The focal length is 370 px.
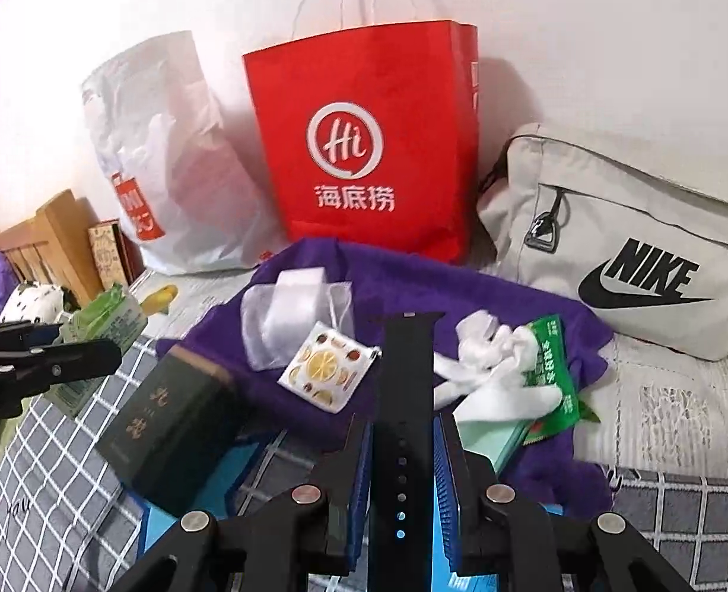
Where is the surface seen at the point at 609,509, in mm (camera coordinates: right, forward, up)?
(165, 176, -144)

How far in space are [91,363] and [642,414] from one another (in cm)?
39.2

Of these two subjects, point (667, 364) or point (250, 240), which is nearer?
point (667, 364)

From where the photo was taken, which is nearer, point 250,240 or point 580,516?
point 580,516

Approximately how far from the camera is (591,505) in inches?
7.06

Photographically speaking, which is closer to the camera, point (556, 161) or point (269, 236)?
point (556, 161)

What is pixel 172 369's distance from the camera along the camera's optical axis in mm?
269

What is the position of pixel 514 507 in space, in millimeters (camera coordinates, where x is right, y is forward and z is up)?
(33, 66, -46)

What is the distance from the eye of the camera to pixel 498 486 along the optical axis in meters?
0.07

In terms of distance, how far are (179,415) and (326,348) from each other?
0.14 m

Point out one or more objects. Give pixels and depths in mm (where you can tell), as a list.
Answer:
- wooden rack (51,242)
- black watch strap (404,462): 108 mm
- dark green box (170,420): 230 mm
- lemon-print sachet (327,370): 305 mm
- green wrapper (553,379)
- white mesh pouch (289,313)

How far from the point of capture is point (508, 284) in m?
0.33

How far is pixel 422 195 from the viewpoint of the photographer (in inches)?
14.02

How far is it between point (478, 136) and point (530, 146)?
0.284 ft

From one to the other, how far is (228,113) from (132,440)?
0.48 meters

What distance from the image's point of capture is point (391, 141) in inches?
13.08

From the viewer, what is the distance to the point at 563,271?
305 mm

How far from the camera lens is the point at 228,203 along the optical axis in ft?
1.41
